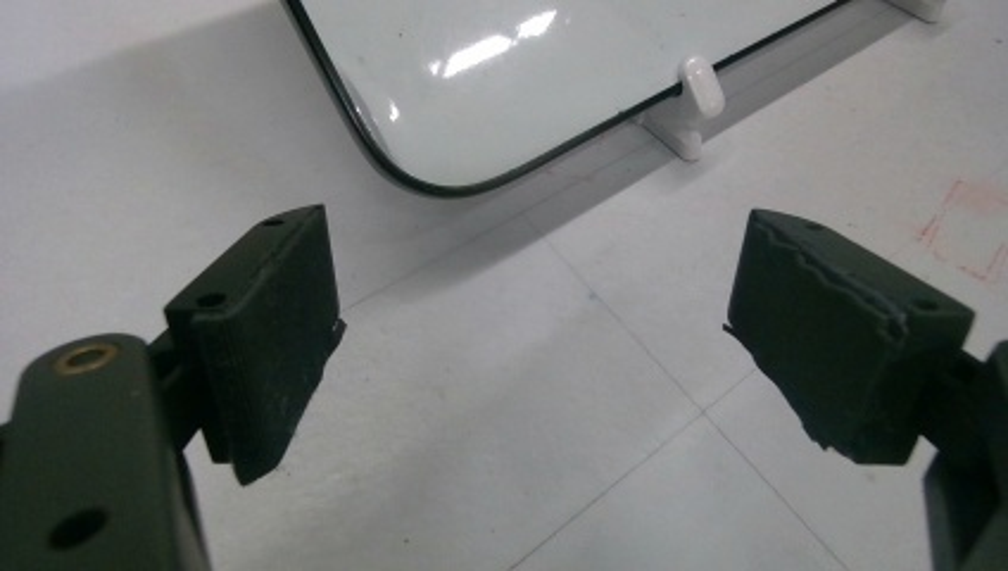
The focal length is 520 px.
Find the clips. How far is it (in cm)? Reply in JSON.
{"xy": [702, 91], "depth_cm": 18.2}
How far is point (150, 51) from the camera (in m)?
0.242
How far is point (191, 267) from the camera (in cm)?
17.8
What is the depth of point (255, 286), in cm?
7.5
